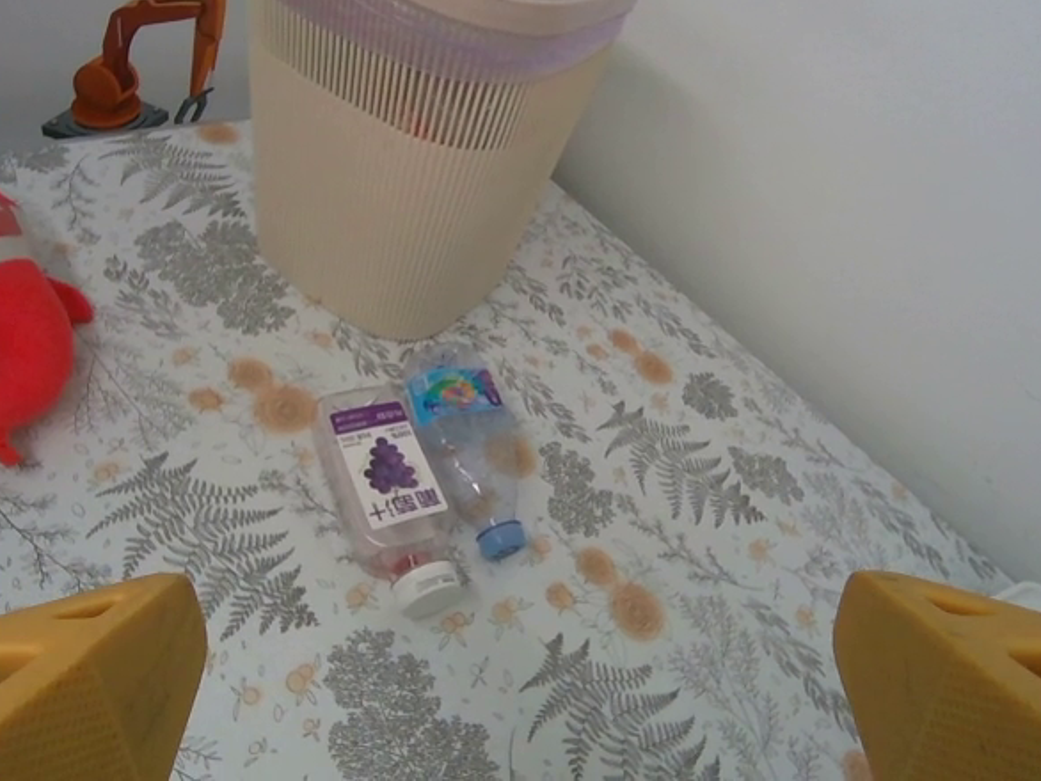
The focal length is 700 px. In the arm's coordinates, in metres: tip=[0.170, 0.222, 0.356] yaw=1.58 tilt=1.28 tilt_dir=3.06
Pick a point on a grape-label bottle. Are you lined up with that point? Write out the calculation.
Grape-label bottle: pixel (384, 483)
Where the gripper would land, going straight down: below the picture
Offset right in the picture ≈ -0.001 m
Offset up in the picture ≈ 0.224 m
Picture right, in the arm's axes = (cos(yaw), sin(yaw)) = (cos(1.58), sin(1.58)) = (-0.009, 1.000)
Picture up, in the arm's axes = (-sin(yaw), cos(yaw)) = (-1.000, -0.009)
Move = offset right × picture right + offset up × picture up = -0.001 × (-0.009, 1.000) + 0.224 × (-1.000, -0.009) = (-0.224, -0.003) m
Goal = tip + move = (0.170, 0.222) + (-0.224, -0.003) = (-0.054, 0.219) m
Distance to move = √((-0.224)² + (-0.003)²) = 0.224 m
Lined up (within 0.02 m)? 0.224 ≥ 0.02, so no
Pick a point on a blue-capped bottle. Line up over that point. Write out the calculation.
Blue-capped bottle: pixel (466, 457)
Where the gripper would land, going straight down: below the picture
Offset right in the picture ≈ 0.052 m
Offset up in the picture ≈ 0.262 m
Picture right, in the arm's axes = (cos(yaw), sin(yaw)) = (cos(1.58), sin(1.58)) = (-0.009, 1.000)
Picture up, in the arm's axes = (-sin(yaw), cos(yaw)) = (-1.000, -0.009)
Move = offset right × picture right + offset up × picture up = 0.052 × (-0.009, 1.000) + 0.262 × (-1.000, -0.009) = (-0.262, 0.050) m
Goal = tip + move = (0.170, 0.222) + (-0.262, 0.050) = (-0.092, 0.272) m
Distance to move = √((-0.262)² + 0.050²) = 0.267 m
Already lined up (within 0.02 m)? 0.267 ≥ 0.02, so no
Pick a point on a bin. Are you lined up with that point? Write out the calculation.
Bin: pixel (398, 160)
Where the gripper would land, going straight down: below the picture
Offset right in the picture ≈ -0.035 m
Offset up in the picture ≈ 0.382 m
Picture right, in the arm's axes = (cos(yaw), sin(yaw)) = (cos(1.58), sin(1.58)) = (-0.009, 1.000)
Picture up, in the arm's axes = (-sin(yaw), cos(yaw)) = (-1.000, -0.009)
Move = offset right × picture right + offset up × picture up = -0.035 × (-0.009, 1.000) + 0.382 × (-1.000, -0.009) = (-0.382, -0.038) m
Goal = tip + move = (0.170, 0.222) + (-0.382, -0.038) = (-0.212, 0.184) m
Distance to move = √((-0.382)² + (-0.038)²) = 0.384 m
Lined up (within 0.02 m)? 0.384 ≥ 0.02, so no
